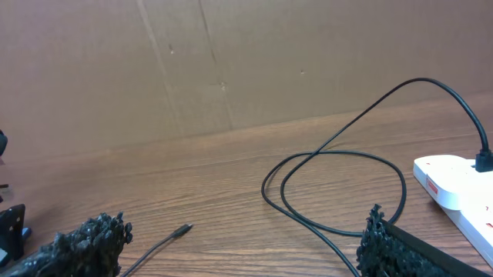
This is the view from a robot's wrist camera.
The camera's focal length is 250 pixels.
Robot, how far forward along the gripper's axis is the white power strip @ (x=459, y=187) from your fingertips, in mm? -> Still 141 mm.
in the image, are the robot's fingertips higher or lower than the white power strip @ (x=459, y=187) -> The robot's fingertips are lower in the image.
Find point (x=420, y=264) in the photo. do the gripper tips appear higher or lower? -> The gripper tips are higher in the photo.
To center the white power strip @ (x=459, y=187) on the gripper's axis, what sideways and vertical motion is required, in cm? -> Move the gripper 22.1 cm to the right and 8.1 cm down.
